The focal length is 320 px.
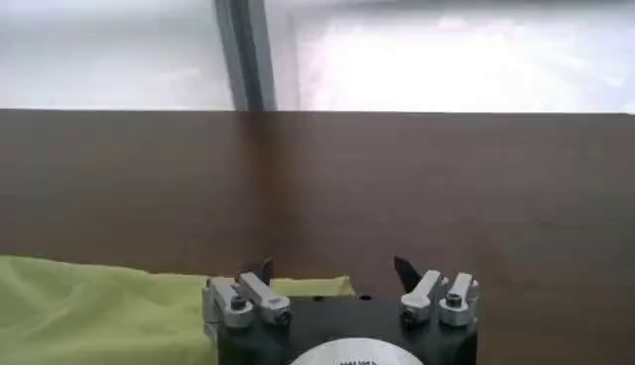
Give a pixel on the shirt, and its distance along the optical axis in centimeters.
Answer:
(99, 308), 27.4 centimeters

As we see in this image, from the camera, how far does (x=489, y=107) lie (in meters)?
0.693

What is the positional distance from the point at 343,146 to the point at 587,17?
1.678ft

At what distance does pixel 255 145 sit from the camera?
0.533 metres

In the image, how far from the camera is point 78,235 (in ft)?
1.179

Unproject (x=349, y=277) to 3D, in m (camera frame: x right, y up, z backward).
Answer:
(0.029, -0.087, -0.312)

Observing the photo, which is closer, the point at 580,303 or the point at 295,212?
the point at 580,303

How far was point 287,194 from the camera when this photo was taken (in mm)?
424

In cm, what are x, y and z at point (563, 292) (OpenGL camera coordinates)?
(22.7, -9.8, -29.7)

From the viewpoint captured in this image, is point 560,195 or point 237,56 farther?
point 237,56

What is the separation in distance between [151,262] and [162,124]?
35.5cm

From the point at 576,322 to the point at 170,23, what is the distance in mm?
811

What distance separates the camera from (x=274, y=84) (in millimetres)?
733

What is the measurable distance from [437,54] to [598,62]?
30.7 centimetres

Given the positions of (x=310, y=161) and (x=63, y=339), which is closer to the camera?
(x=63, y=339)

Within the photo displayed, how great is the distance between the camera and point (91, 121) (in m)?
0.618

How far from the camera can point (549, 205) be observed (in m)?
0.402

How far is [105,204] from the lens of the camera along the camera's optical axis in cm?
40.8
